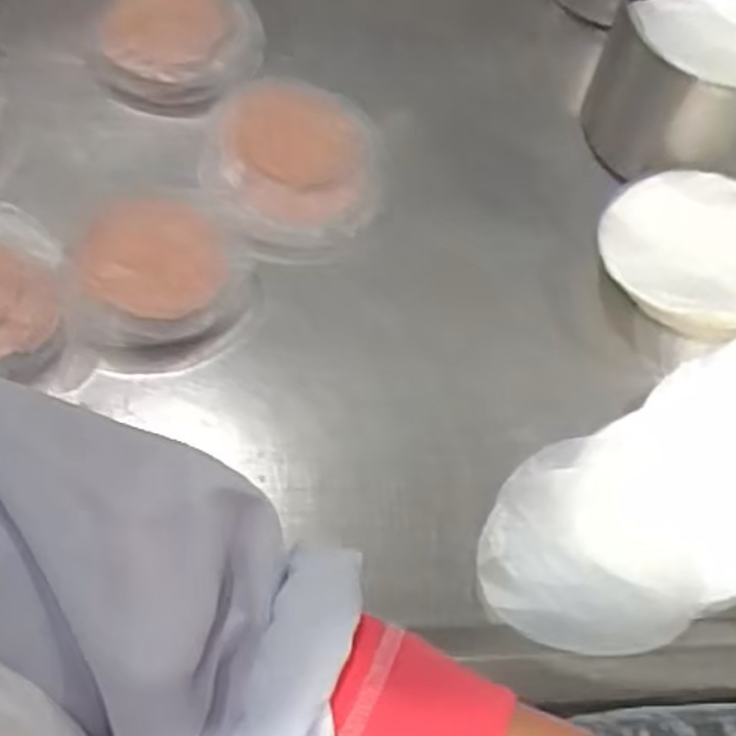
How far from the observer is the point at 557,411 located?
0.615 meters

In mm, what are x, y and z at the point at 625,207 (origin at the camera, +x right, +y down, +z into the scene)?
(174, -108, 672)

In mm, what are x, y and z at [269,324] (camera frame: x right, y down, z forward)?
(-66, -29, 646)

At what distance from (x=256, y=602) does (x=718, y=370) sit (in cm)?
38.3

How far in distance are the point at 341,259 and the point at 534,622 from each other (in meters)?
0.284

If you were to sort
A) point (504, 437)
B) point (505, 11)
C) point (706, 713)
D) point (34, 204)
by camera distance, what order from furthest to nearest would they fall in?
point (505, 11) → point (34, 204) → point (504, 437) → point (706, 713)

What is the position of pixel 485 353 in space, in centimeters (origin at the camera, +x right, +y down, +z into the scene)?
(7.8, -0.9, 64.5)

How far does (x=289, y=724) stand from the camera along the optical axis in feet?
1.057

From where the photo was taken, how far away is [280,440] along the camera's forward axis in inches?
23.46

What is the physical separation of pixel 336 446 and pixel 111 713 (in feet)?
1.035

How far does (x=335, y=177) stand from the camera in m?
0.683

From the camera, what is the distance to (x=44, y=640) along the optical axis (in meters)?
0.281

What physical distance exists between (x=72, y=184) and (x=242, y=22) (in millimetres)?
188

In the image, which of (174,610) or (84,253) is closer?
(174,610)

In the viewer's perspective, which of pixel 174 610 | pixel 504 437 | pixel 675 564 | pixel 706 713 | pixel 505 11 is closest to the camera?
pixel 174 610

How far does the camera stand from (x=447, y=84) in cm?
76.6

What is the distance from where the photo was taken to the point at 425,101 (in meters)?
0.755

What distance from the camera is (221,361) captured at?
2.043 ft

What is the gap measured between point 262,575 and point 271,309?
318 millimetres

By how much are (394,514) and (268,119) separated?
311 millimetres

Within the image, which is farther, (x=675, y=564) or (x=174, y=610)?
(x=675, y=564)

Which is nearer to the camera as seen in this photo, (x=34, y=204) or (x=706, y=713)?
(x=706, y=713)

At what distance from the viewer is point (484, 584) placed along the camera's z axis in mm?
554
